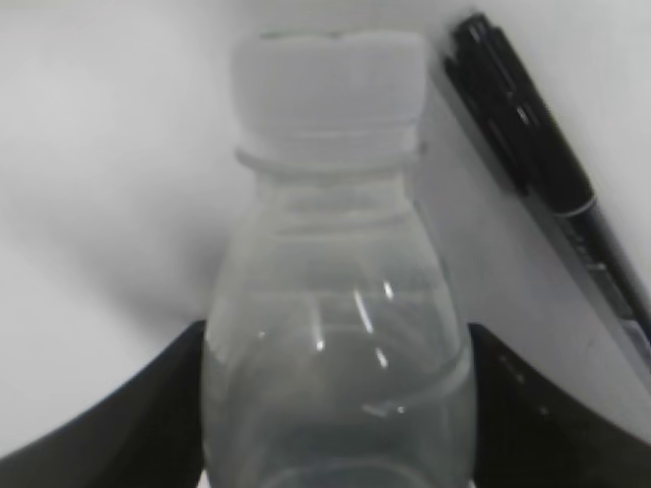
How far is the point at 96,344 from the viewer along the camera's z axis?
14.0 cm

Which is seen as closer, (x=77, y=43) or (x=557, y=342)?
(x=77, y=43)

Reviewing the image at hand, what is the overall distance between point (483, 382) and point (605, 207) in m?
0.060

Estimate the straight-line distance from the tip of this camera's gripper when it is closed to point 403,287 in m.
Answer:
0.030

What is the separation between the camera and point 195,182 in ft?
0.401

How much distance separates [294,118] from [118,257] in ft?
0.191

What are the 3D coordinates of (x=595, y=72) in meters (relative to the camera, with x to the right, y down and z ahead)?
(0.061, -0.034, 0.114)

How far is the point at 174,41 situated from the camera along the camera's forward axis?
0.109m

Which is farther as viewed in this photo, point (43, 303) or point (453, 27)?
point (43, 303)

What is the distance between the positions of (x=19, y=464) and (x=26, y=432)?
0.106 metres

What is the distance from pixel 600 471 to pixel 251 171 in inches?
3.58

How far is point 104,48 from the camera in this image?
11.0cm

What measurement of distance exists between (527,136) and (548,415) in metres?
0.059

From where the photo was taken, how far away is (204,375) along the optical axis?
0.345 feet

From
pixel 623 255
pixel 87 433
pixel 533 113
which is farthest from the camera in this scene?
pixel 623 255

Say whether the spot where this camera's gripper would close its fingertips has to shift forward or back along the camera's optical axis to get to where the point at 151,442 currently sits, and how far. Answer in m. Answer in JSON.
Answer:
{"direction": "back", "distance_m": 0.041}

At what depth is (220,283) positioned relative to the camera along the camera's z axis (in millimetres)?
132

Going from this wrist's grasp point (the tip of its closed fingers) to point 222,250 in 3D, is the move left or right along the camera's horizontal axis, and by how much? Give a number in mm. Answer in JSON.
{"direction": "left", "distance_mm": 30}

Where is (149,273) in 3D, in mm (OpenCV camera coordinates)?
(-46, 13, 132)

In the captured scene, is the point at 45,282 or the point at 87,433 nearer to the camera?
the point at 87,433

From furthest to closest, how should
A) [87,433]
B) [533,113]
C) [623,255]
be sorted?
1. [623,255]
2. [533,113]
3. [87,433]

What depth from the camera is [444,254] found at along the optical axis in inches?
5.18

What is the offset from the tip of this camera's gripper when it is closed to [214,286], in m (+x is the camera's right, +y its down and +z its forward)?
(-0.032, -0.019, 0.013)

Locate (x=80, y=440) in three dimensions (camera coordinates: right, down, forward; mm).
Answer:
(-35, 31, 72)

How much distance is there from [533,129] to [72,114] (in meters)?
0.103

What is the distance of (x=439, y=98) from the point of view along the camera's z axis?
115mm

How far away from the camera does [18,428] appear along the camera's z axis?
0.152m
